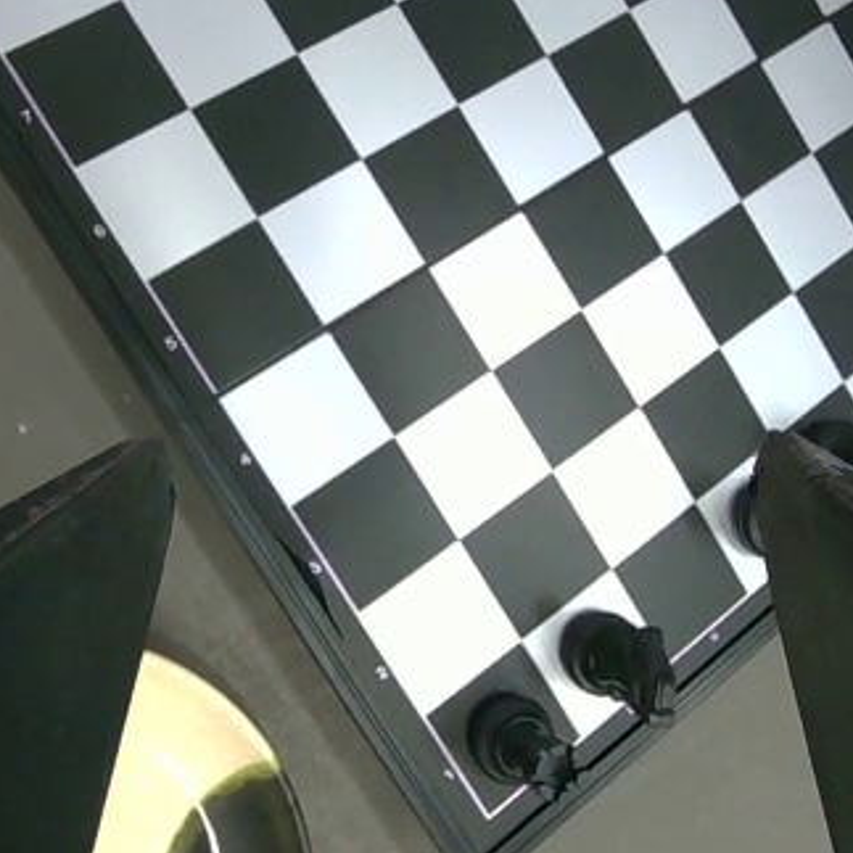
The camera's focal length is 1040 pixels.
How far across, left or right, is the board at x=471, y=80 from the jaws? Answer: 0.003 m to the right or so.
Robot, how far are your fingertips from the black chessman at x=611, y=658? Answer: Estimated at 0.165 m.
